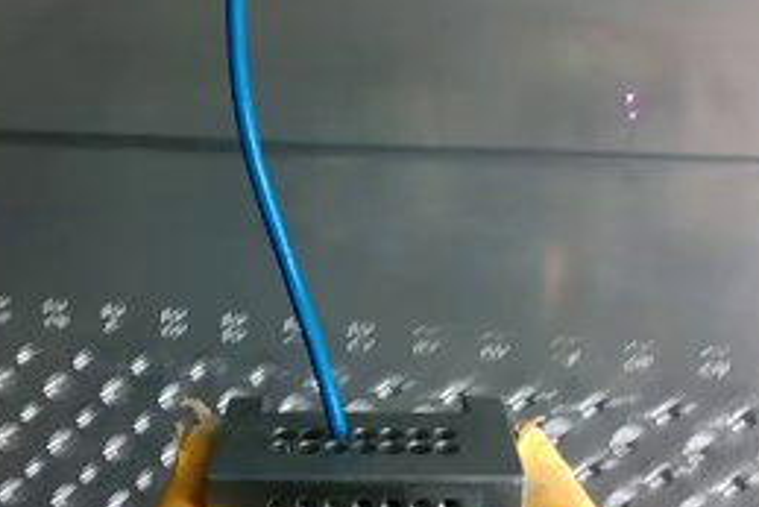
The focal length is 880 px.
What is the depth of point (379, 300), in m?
0.260
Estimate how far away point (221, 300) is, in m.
0.271
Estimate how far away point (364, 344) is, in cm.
26.5
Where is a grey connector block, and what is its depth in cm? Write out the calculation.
Pixel: (364, 455)
Endpoints: (206, 471), (520, 471)
Span in pixels = 520 − 206 = 314 px
Real span ≈ 4.2 cm
Distance = focal length × real span / span in pixels = 880 × 4.2 / 314 = 11.8 cm
